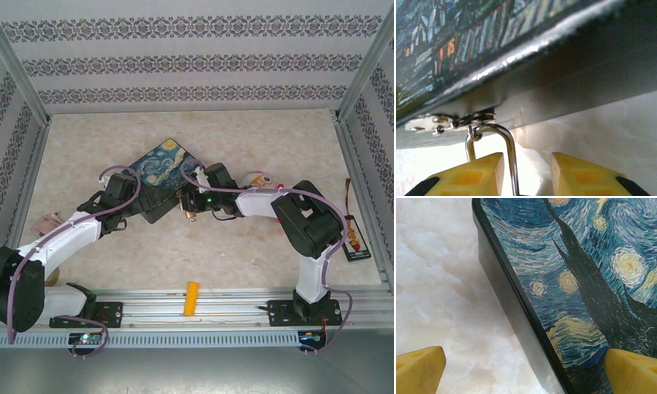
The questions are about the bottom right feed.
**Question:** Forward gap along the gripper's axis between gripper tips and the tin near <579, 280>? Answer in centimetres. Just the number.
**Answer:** 3.1

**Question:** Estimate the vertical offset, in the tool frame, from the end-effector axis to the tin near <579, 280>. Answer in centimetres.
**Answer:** 3.6 up

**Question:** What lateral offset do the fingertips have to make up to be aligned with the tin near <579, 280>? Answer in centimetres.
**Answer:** 3.6 to the right

